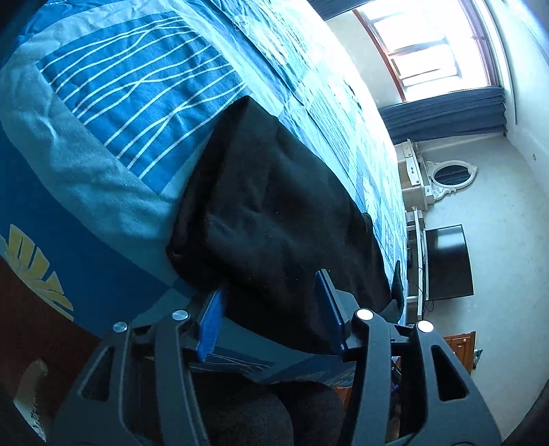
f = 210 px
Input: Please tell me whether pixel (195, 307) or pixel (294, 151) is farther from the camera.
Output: The more distant is pixel (294, 151).
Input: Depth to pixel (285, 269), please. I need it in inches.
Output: Roughly 5.7 in.
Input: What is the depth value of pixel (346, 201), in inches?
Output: It's about 10.1 in away.
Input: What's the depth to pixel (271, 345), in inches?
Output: The depth is 7.4 in.
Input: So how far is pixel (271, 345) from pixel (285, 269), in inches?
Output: roughly 4.1 in
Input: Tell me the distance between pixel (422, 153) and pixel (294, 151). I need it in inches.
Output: I'd say 147.5 in.
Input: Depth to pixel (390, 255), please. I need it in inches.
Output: Its depth is about 24.2 in.
